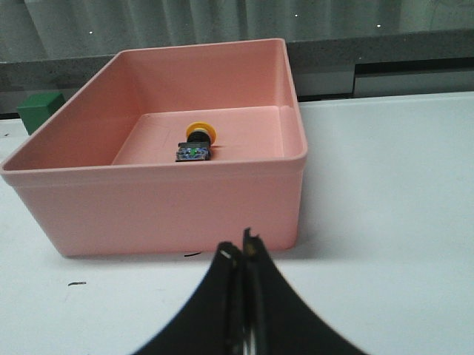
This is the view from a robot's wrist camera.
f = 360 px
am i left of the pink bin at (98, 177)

No.

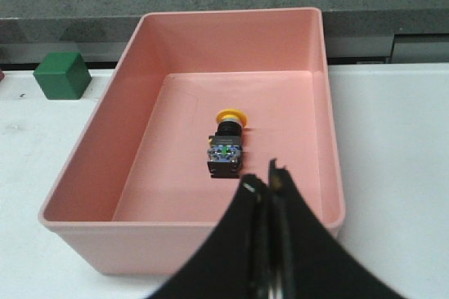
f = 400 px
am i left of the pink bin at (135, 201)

No.

